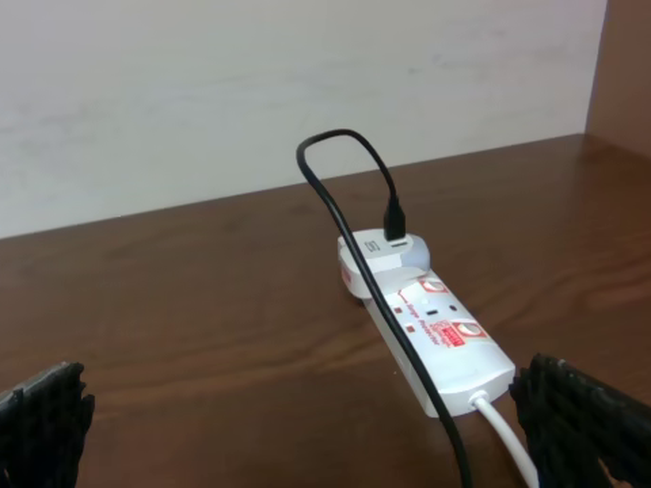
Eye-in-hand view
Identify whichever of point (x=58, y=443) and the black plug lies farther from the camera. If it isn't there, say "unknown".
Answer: The black plug
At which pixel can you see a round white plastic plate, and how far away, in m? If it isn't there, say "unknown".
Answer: unknown
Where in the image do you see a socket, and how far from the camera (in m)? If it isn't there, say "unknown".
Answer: (x=444, y=332), 0.316 metres
